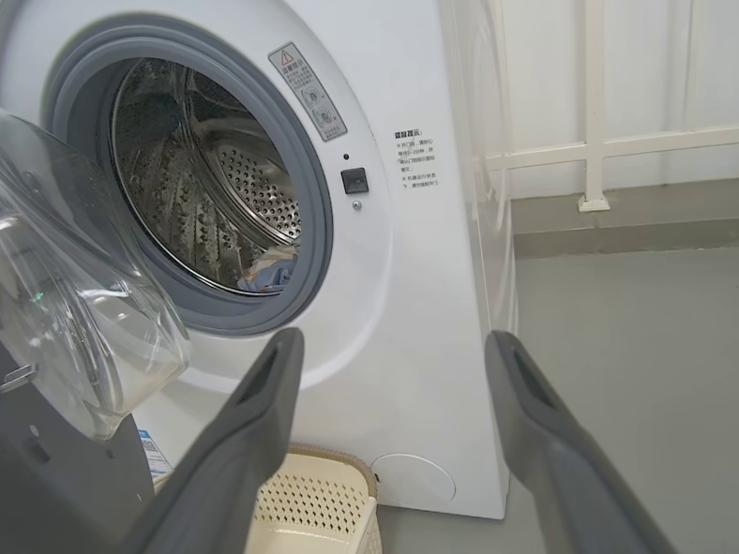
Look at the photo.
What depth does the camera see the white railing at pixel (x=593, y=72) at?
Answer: 89.8 cm
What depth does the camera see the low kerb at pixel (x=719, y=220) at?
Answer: 93.1 cm
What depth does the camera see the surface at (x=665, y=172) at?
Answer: 106.4 cm
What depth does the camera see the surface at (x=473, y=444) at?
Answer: 47.1 cm
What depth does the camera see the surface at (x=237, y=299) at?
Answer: 58.2 cm
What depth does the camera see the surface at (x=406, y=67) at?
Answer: 31.6 cm
